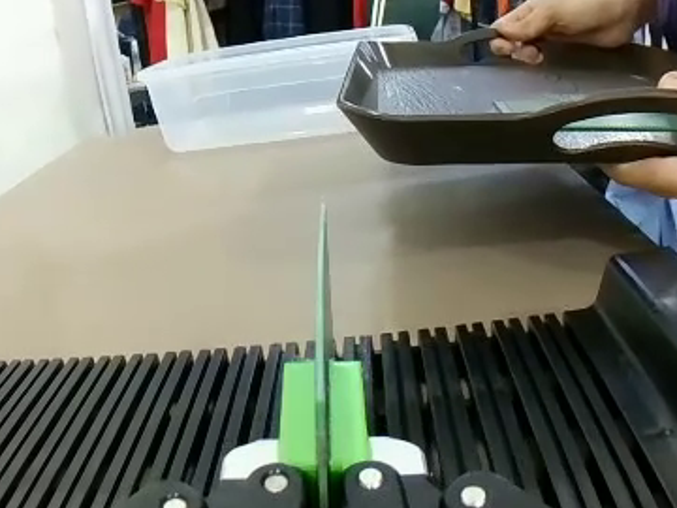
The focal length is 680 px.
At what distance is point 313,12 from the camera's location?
185.7 centimetres

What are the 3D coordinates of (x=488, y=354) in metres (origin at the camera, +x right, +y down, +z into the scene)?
(0.061, 0.041, 0.271)

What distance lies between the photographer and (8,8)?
5.743 feet

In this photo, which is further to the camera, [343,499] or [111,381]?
[111,381]

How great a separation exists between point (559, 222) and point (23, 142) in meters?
1.853

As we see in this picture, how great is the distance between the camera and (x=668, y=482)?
182 millimetres

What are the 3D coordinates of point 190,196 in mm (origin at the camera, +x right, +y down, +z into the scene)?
(-131, -50, 593)

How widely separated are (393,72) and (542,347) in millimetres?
387

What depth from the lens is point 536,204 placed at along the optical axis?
45.6cm

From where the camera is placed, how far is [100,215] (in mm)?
568

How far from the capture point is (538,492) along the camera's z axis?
0.192m

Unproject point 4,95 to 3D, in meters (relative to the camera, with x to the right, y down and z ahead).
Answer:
(-1.001, -0.468, 1.829)

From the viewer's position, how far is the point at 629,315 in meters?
0.249

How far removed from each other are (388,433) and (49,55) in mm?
1910

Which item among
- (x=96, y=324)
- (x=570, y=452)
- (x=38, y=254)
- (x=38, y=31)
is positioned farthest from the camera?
(x=38, y=31)

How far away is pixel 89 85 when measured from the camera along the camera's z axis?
6.486ft

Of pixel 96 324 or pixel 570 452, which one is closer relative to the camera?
pixel 570 452

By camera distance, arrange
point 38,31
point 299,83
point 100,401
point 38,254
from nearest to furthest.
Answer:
1. point 100,401
2. point 38,254
3. point 299,83
4. point 38,31

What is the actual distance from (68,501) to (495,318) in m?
0.193

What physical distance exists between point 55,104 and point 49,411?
5.984ft

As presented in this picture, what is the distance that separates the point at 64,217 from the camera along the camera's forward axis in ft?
1.917

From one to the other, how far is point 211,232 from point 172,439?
26.3cm

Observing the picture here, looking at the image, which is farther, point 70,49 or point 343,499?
point 70,49
